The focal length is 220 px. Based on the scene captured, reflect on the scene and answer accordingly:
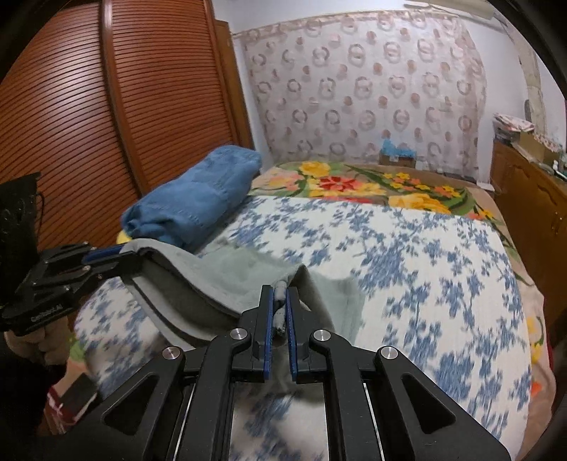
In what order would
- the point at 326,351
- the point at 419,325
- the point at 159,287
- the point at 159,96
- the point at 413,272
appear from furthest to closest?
the point at 159,96, the point at 413,272, the point at 419,325, the point at 159,287, the point at 326,351

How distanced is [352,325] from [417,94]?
6.525 ft

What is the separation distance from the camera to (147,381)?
4.9cm

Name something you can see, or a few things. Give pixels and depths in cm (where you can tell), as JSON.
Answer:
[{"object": "pants", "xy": [227, 270]}, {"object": "wooden slatted wardrobe", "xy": [89, 117]}, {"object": "floral blanket", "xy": [372, 184], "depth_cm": 107.1}]

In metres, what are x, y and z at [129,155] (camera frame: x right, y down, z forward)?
(-0.606, -0.324, 0.701)

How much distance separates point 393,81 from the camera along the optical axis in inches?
51.46

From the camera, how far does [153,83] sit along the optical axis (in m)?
0.69

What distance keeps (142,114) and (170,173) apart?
0.32 m

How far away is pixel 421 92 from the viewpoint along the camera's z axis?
123.9 cm

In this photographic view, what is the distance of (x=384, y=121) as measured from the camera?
157.2 cm

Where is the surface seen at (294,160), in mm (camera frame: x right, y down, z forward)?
(171, -782, 2211)

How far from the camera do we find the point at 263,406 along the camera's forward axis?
150 mm

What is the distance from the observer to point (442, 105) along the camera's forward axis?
1194 millimetres

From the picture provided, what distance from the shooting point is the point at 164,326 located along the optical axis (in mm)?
147

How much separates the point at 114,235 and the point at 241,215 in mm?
681

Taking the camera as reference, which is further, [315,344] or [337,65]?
[337,65]

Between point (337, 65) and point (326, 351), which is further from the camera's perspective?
point (337, 65)

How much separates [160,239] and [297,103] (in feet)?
6.58
